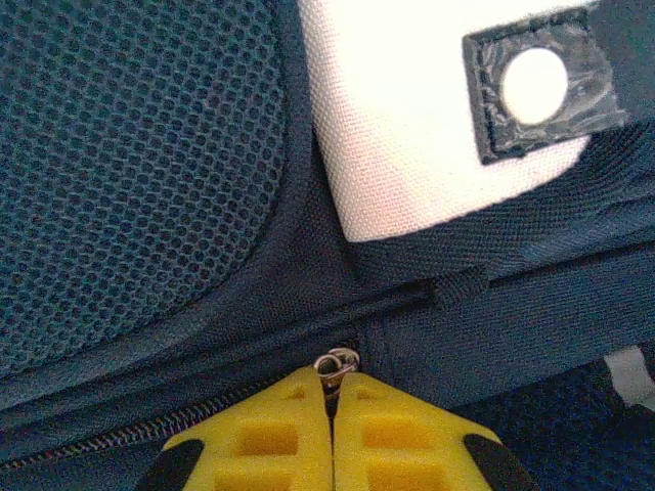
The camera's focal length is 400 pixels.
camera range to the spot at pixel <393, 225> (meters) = 0.083
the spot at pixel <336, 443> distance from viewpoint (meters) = 0.064
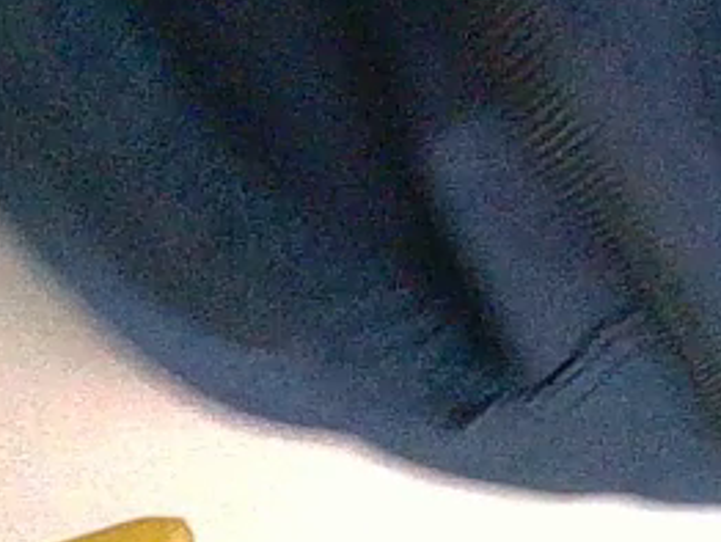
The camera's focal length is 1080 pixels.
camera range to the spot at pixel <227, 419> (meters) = 0.158
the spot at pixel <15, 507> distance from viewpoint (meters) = 0.143
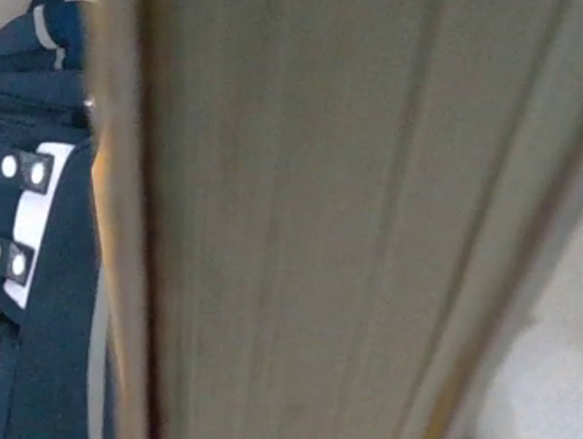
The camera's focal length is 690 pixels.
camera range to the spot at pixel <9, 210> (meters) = 0.436
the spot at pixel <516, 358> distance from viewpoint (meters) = 0.247
